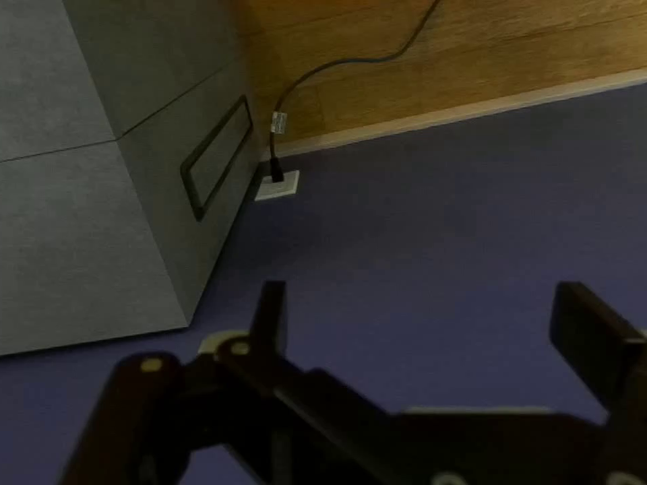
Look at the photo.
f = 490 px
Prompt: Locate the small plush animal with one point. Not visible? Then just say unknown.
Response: unknown

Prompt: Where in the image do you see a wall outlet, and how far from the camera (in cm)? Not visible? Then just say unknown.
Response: <278, 188>, 88.5 centimetres

